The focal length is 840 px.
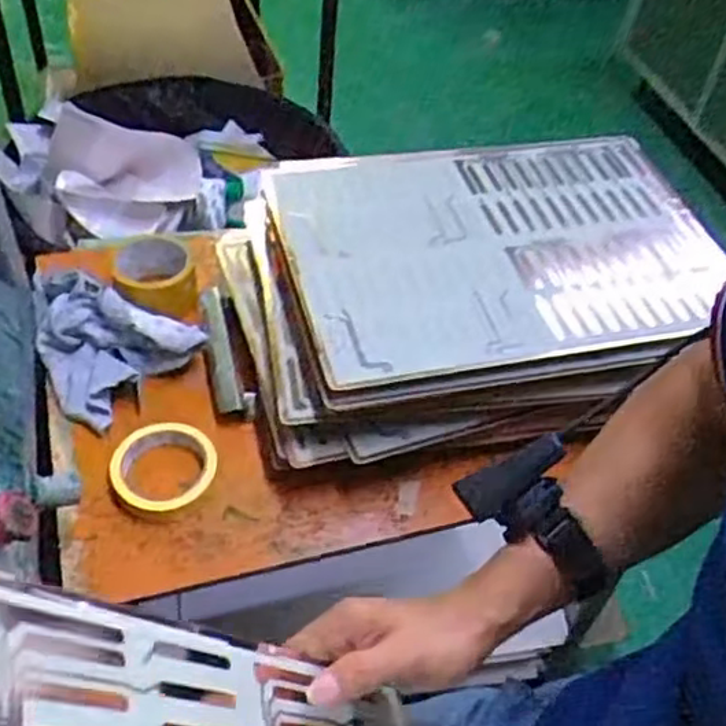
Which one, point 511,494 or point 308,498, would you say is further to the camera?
point 308,498

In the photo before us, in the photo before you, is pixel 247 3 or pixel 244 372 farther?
pixel 247 3

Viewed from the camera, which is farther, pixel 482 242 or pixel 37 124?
pixel 37 124

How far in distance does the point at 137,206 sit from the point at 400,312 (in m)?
0.470

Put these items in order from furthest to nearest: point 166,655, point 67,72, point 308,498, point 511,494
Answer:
point 67,72
point 308,498
point 511,494
point 166,655

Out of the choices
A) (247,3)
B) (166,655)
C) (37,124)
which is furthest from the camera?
(247,3)

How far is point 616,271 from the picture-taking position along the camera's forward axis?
2.749 ft

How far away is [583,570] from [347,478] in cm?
33.2

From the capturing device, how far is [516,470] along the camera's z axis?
1.697ft

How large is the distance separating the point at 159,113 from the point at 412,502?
33.78 inches

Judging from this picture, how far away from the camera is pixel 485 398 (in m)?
0.766

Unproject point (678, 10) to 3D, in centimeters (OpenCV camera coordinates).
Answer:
(73.2, -81.8, 195.4)

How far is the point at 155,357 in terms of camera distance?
857 mm

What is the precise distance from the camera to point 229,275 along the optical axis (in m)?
0.925

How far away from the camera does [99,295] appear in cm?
85.0

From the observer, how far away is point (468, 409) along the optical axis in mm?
771

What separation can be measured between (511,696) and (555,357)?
30.5cm

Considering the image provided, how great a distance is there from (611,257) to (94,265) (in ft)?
1.784

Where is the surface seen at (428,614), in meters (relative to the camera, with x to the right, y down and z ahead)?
(0.038, 0.144, 0.477)

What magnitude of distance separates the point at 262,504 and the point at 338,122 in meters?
1.471

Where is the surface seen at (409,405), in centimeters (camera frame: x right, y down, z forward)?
(4.2, 3.8, 75.0)

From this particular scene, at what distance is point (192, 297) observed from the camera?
3.012 ft

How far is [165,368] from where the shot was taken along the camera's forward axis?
86.3 cm
